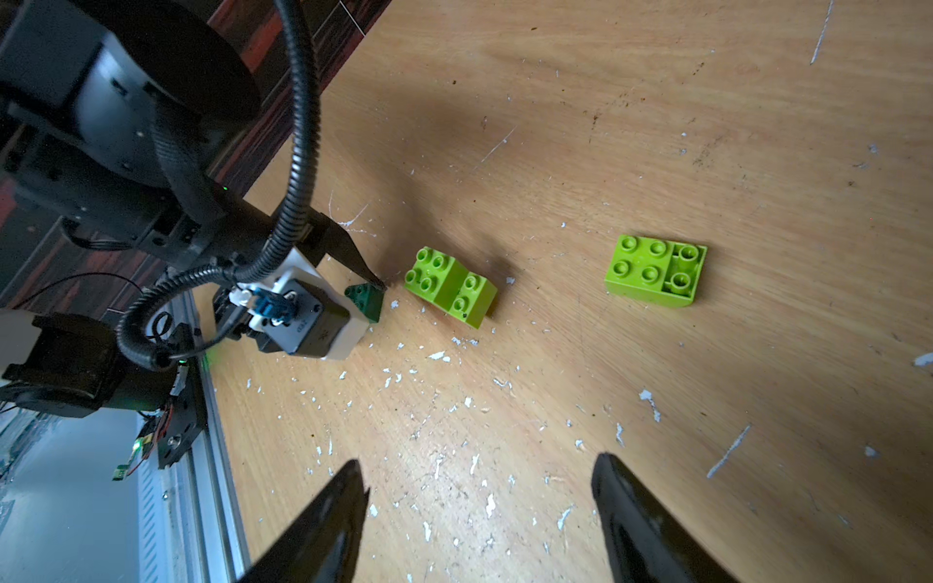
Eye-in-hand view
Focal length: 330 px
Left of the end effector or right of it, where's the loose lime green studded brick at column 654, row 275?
right
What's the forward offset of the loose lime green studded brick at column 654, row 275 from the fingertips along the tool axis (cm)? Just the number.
11.1
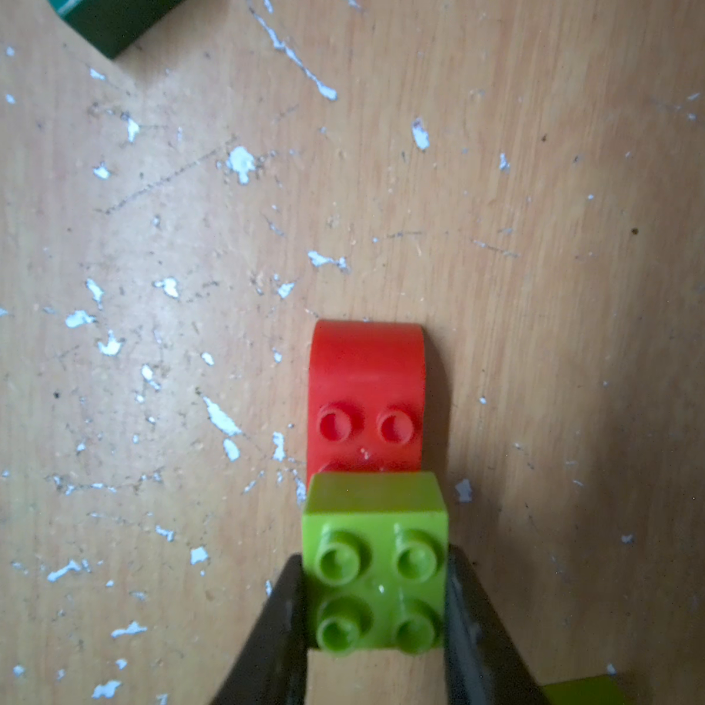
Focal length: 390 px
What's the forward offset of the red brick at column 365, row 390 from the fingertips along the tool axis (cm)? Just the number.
2.7
